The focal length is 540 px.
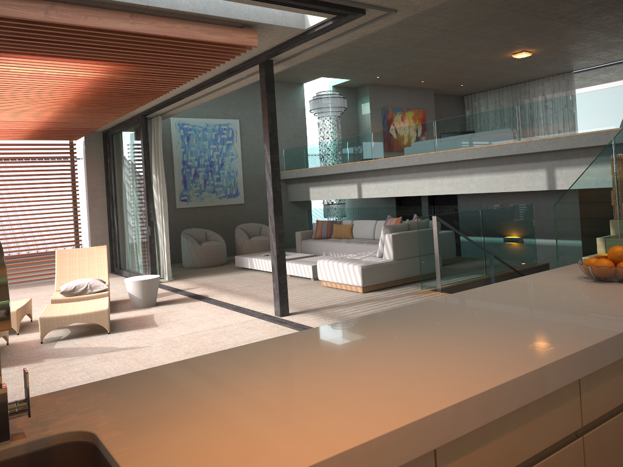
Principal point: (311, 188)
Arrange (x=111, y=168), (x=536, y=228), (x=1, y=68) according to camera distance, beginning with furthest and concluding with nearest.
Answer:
(x=111, y=168) > (x=536, y=228) > (x=1, y=68)

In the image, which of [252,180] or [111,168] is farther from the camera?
[252,180]

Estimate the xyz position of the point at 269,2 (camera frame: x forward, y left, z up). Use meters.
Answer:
(4.24, 0.33, 1.47)

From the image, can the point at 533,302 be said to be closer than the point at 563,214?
Yes

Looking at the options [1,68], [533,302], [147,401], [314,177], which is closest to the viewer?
[147,401]

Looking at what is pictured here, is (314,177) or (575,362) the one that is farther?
(314,177)

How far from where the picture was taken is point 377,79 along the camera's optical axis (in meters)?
14.4

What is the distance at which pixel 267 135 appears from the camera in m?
6.14

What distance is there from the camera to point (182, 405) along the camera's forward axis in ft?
4.28

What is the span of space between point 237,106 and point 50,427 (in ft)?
40.2

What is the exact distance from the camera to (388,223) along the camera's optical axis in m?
9.79

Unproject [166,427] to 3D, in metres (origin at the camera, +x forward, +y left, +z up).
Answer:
(1.18, 0.32, -0.53)

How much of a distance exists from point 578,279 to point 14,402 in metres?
2.37

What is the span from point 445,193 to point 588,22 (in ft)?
14.5

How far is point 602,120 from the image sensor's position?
7.30m

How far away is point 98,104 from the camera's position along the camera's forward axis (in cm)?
731

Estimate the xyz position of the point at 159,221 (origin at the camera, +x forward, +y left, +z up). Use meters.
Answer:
(9.73, 2.75, -0.59)

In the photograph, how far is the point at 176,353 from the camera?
4999 mm

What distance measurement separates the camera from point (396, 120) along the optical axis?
15497 millimetres

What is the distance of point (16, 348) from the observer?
557cm

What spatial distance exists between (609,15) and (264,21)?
7.96 m

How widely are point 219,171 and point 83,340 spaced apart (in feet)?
24.1

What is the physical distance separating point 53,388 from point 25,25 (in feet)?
9.22
